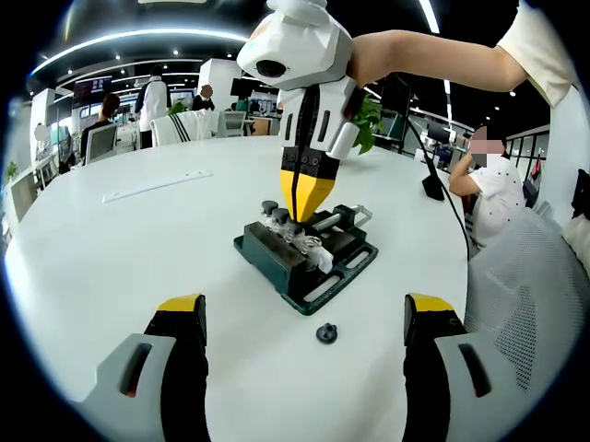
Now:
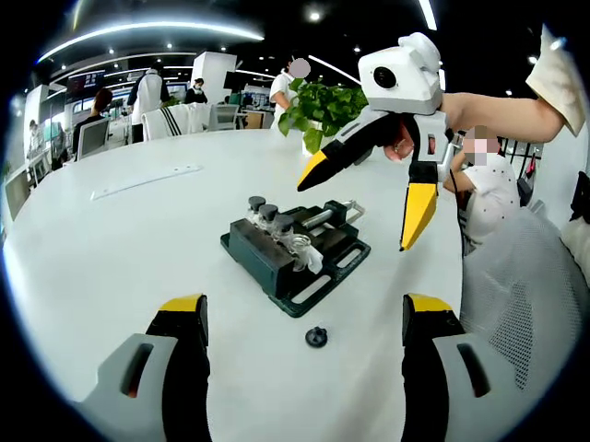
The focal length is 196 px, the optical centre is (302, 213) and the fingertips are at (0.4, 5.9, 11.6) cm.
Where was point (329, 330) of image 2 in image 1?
[339, 327]
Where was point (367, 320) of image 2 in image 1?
[375, 319]
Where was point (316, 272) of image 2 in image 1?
[327, 271]
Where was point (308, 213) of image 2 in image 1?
[317, 217]
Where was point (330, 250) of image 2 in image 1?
[340, 252]
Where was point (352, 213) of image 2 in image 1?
[360, 217]
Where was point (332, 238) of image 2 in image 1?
[341, 240]
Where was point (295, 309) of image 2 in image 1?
[306, 307]
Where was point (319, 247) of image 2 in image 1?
[329, 248]
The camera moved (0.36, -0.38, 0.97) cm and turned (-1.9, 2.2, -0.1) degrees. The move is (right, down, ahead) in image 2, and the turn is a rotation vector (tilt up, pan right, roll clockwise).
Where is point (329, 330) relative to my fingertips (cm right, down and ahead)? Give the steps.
Same point in image 1: (339, 327)
Lens distortion: large, but it has little effect on this depth
Corrected for the turn = (339, 327) rotated by (1.9, -2.2, 0.1) degrees = (330, 318)
Shift in y = 318 - 330 = -12 px
Pixels from centre = 318 - 213 = 105 px
Depth = (focal length · move down - pixels from centre · move ahead) / shift = (196 · (-0.38) - 105 · 0.97) / (-12) = (-74.48 - 101.85) / (-12) = -176.33 / (-12) = 14.7 cm
Right of the camera ≈ 2.4 cm
Down from the camera ≈ 10.2 cm
From the fingertips = (right, down, depth) - fingertips = (2.4, 10.2, 14.7) - (0.4, 5.9, 11.6) = (2.0, 4.3, 3.1) cm
Between the fingers? no
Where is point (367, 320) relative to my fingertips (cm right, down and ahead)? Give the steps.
Same point in image 1: (375, 319)
Lens distortion: large, but it has little effect on this depth
Corrected for the turn = (375, 319) rotated by (1.9, -2.2, 0.1) degrees = (365, 310)
Shift in y = 310 - 320 = -10 px
Pixels from centre = 310 - 213 = 97 px
Depth = (focal length · move down - pixels from centre · move ahead) / shift = (196 · (-0.38) - 97 · 0.97) / (-10) = (-74.48 - 94.09) / (-10) = -168.57 / (-10) = 16.9 cm
Right of the camera ≈ 6.6 cm
Down from the camera ≈ 11.0 cm
From the fingertips = (right, down, depth) - fingertips = (6.6, 11.0, 16.9) - (0.4, 5.9, 11.6) = (6.2, 5.1, 5.3) cm
Between the fingers? no
